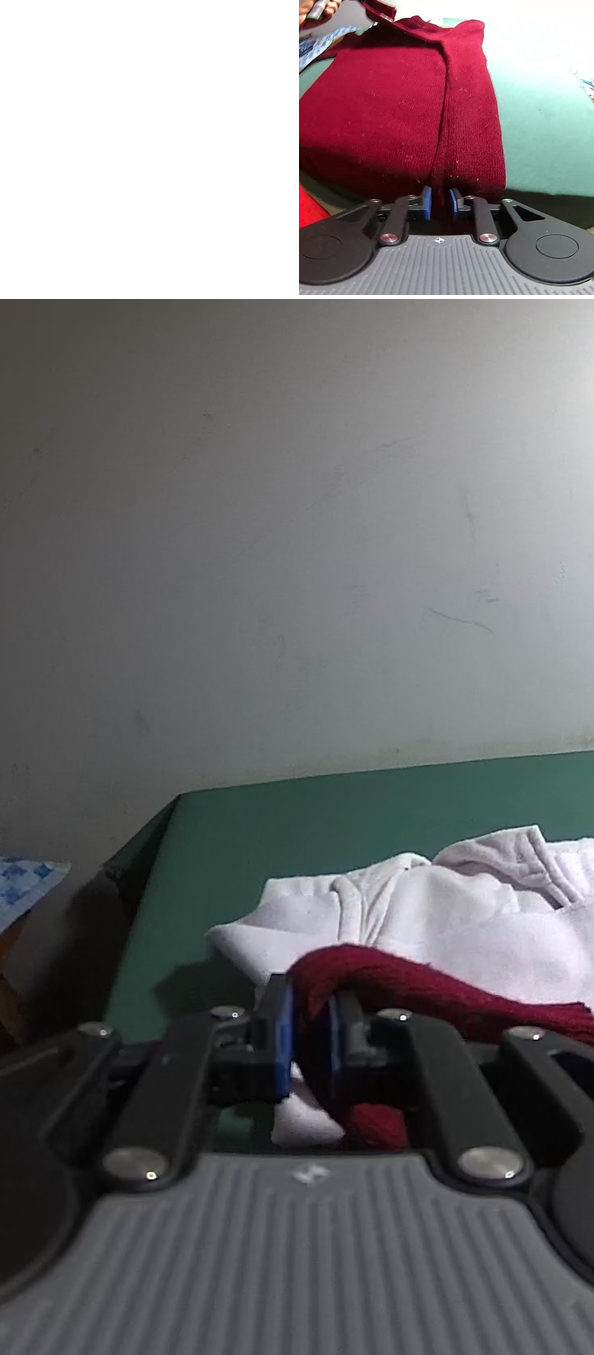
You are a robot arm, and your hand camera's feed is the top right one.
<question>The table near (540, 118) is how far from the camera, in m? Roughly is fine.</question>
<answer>Somewhere near 0.22 meters.</answer>
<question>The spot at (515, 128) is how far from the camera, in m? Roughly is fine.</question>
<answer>Somewhere near 0.21 meters.</answer>
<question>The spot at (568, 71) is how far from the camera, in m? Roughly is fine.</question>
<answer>Somewhere near 0.36 meters.</answer>
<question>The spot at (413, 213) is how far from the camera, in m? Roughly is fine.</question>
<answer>Somewhere near 0.09 meters.</answer>
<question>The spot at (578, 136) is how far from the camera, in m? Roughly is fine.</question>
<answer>Somewhere near 0.21 meters.</answer>
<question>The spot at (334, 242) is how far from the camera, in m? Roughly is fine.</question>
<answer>Somewhere near 0.05 meters.</answer>
